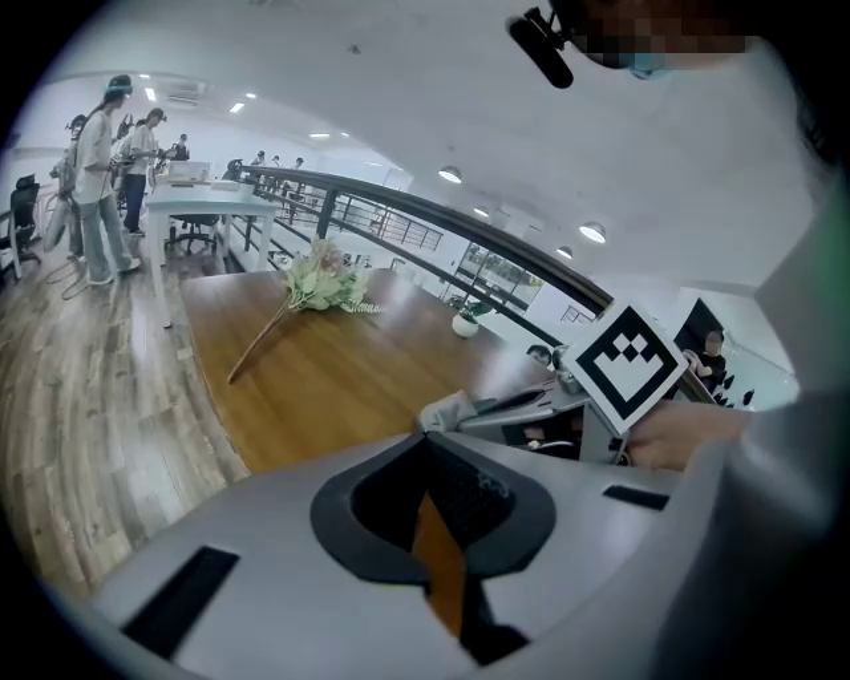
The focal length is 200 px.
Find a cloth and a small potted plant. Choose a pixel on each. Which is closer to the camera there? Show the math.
Cloth: at (441, 416), depth ~ 20.2 cm
Small potted plant: at (465, 324), depth ~ 43.8 cm
Compare the depths: 20.2 < 43.8
Closer to the camera: cloth
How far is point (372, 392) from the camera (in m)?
0.226
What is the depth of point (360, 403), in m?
0.207
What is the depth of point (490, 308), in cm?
44.2
